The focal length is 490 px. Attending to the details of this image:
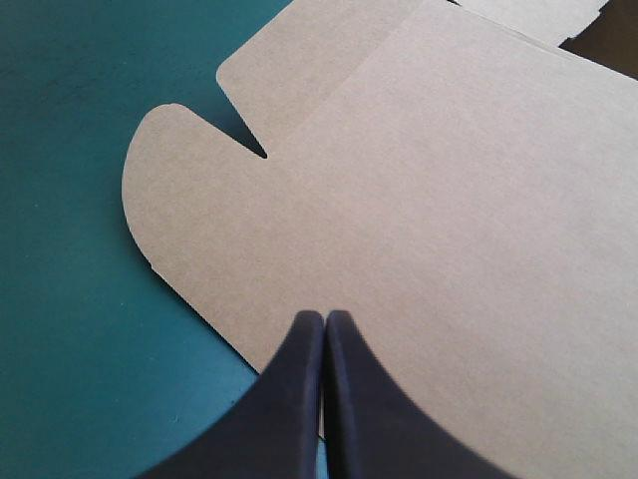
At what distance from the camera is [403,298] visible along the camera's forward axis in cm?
28.3

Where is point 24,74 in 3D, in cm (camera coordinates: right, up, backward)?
(-24.1, 11.6, -40.8)

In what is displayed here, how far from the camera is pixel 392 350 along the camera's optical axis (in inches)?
10.61

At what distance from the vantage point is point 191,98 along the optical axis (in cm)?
40.2

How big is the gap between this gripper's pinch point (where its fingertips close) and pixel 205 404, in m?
0.147

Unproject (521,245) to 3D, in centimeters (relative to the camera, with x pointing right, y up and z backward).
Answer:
(11.6, -1.7, -28.2)

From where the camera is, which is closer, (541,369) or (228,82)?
(541,369)

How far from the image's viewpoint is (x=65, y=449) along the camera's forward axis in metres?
0.226

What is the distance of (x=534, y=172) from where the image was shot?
299 mm

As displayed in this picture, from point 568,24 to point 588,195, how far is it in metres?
0.183

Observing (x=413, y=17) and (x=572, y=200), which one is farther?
(x=413, y=17)

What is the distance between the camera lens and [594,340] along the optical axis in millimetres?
255

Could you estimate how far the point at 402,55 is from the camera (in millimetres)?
354

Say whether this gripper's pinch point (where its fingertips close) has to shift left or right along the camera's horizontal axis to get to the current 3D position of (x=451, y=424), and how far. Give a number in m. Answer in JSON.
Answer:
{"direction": "right", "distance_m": 0.064}

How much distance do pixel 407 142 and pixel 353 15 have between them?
0.407 feet

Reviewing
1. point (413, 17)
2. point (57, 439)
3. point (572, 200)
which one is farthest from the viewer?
point (413, 17)

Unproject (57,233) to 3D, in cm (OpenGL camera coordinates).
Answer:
(-16.1, -1.1, -30.8)

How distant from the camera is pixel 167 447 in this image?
23.0 centimetres

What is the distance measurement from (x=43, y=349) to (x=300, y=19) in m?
0.291

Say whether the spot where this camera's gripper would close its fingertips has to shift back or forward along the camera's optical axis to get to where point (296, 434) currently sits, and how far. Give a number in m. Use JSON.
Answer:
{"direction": "back", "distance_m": 0.053}

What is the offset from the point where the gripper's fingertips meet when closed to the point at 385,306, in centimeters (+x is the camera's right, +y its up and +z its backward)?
(3.8, -2.0, -16.0)

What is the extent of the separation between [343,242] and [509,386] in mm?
119

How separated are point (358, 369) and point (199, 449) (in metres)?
0.034

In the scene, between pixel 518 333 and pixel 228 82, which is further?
pixel 228 82

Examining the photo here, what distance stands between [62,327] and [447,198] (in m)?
0.230

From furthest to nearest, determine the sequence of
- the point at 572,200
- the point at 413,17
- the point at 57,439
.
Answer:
the point at 413,17
the point at 572,200
the point at 57,439

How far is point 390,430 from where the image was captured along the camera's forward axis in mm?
71
